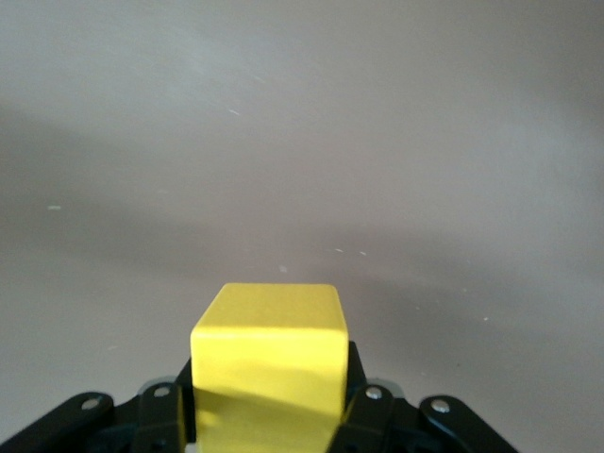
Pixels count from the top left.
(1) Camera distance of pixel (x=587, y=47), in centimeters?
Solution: 28.3 cm from the camera.
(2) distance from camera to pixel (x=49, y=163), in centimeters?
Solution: 32.7 cm or so.
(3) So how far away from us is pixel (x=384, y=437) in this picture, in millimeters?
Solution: The camera is 90 mm from pixel (x=384, y=437).
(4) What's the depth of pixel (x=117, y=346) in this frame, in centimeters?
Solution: Roughly 36.6 cm.
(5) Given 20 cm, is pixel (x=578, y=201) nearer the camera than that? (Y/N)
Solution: N
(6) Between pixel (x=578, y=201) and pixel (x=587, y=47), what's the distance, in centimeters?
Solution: They're about 12.2 cm apart.
